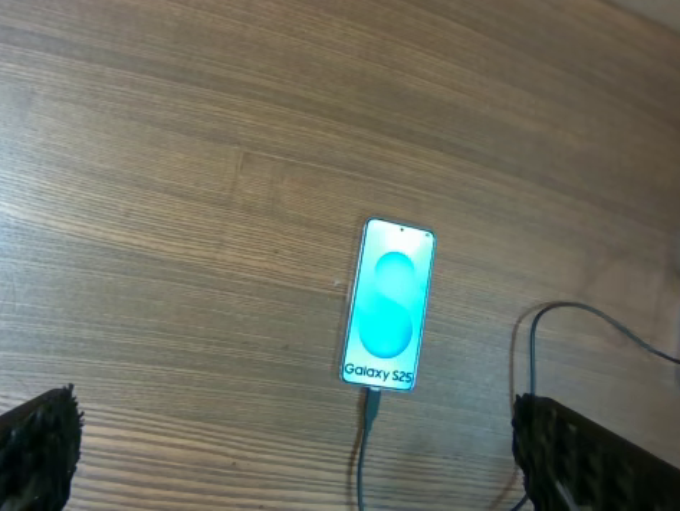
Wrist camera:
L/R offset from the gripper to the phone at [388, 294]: 3 in right
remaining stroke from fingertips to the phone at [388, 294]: 11 in
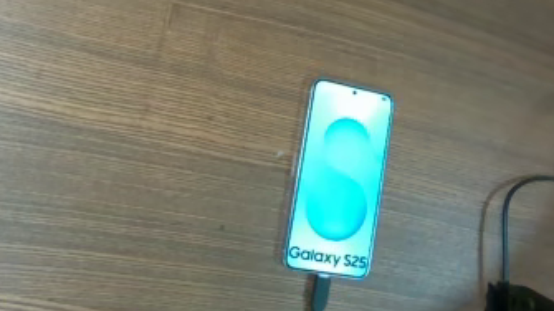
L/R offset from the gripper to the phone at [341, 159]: 3 in right
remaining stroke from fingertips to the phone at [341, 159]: 11 in
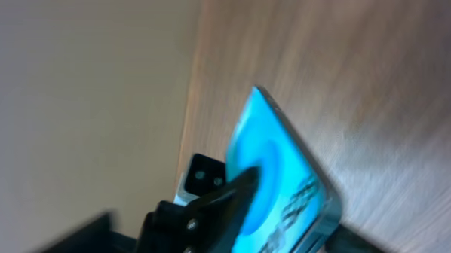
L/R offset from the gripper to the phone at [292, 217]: 1 in right
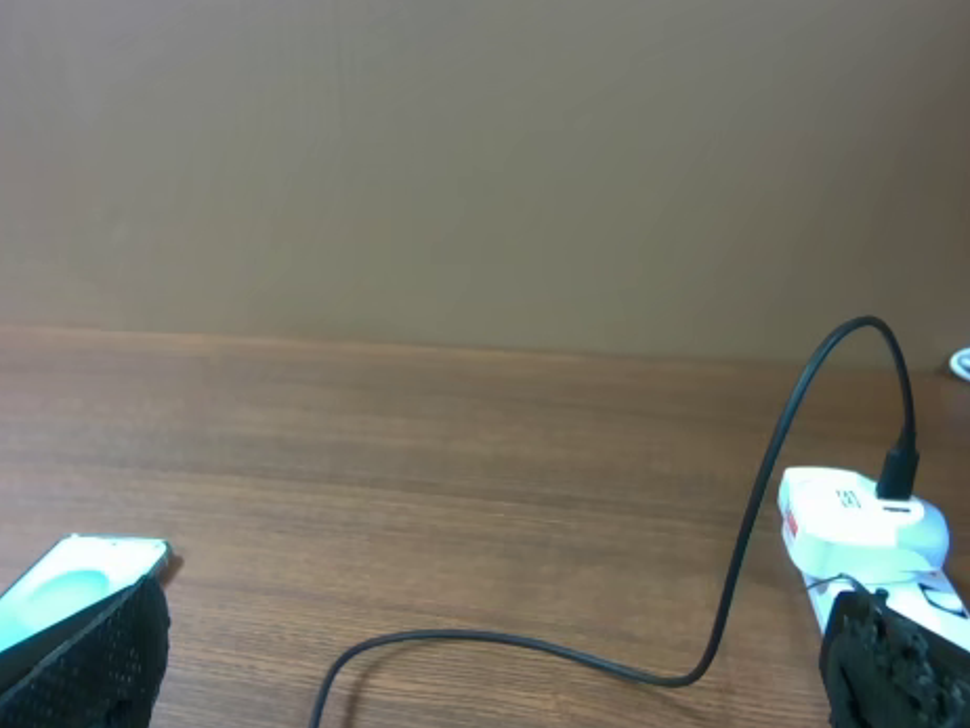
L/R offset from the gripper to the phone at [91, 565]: 9 in left
